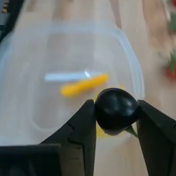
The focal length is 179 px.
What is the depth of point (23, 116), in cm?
21.9
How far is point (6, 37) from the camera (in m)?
0.289
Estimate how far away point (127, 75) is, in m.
0.256
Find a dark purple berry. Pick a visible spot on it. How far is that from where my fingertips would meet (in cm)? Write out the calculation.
Where the fingertips would meet: pixel (120, 108), depth ≈ 10.9 cm
Dark purple berry: pixel (116, 109), depth ≈ 9.4 cm
Forward = object depth − fingertip depth = 9.4 − 10.9 = -1.5 cm
Right of the fingertips ≈ -0.4 cm
Down from the fingertips ≈ -0.2 cm
Distance = √(forward² + right² + down²) = √((-1.5)² + (-0.4)² + (-0.2)²) = 1.6 cm
